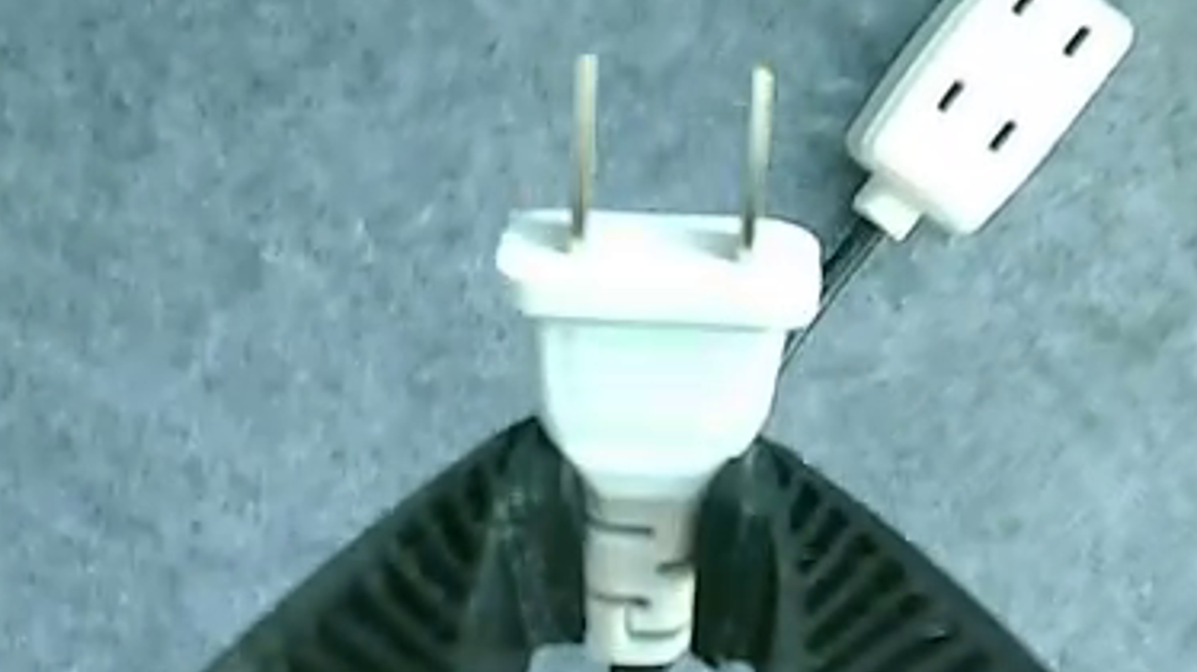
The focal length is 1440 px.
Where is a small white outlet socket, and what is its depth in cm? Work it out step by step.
Pixel: (990, 78)
Edges: (905, 45), (1046, 156)
Span in pixels = √((1046 − 905)² + (156 − 45)²) = 179 px
Real span ≈ 3.2 cm
Distance from the camera = focal length × real span ÷ span in pixels = 1440 × 3.2 ÷ 179 = 25.7 cm
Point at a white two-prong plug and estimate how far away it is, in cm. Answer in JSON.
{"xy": [654, 305], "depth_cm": 12.2}
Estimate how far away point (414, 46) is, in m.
0.257
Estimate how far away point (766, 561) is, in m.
0.116
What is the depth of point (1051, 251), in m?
0.279
